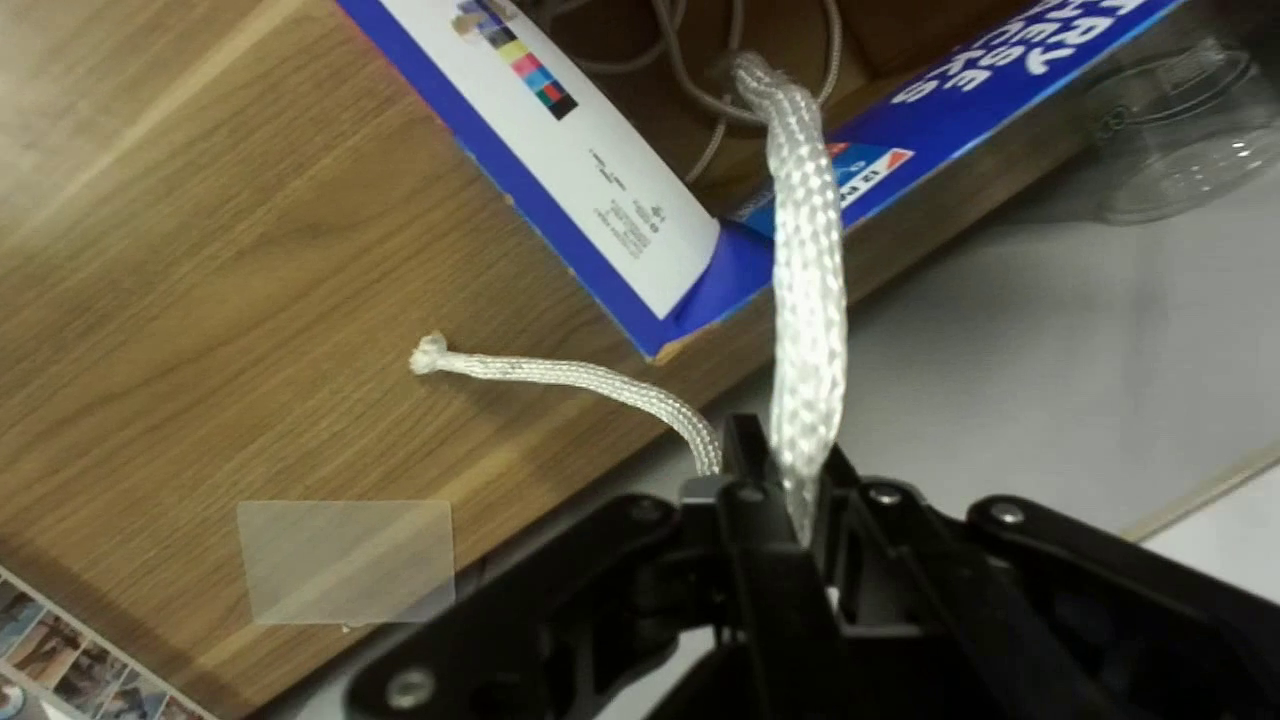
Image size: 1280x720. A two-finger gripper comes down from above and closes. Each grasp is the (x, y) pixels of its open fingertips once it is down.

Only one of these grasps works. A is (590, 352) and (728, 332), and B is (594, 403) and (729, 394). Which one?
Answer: B

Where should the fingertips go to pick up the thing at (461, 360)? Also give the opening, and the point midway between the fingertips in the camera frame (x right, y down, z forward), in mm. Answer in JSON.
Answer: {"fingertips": [[507, 431], [725, 371]], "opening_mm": 87, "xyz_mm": [-11, 15, 282]}

